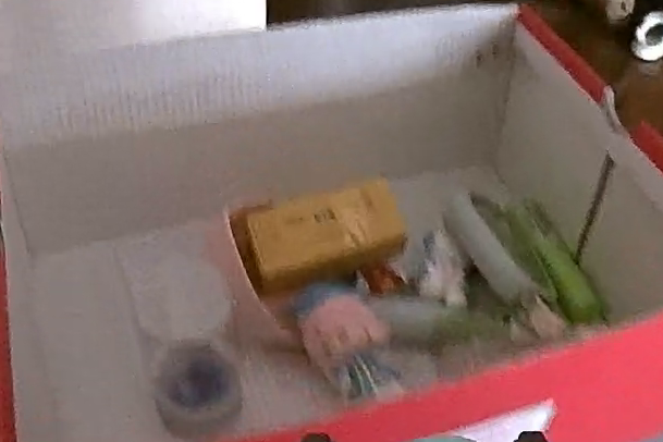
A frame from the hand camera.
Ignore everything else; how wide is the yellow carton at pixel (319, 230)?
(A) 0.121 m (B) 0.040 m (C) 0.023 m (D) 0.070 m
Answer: (B) 0.040 m
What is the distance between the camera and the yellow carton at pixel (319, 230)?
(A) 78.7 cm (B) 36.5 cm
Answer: (B) 36.5 cm
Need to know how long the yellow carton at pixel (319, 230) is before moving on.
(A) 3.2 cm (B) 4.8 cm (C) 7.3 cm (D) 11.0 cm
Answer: (C) 7.3 cm
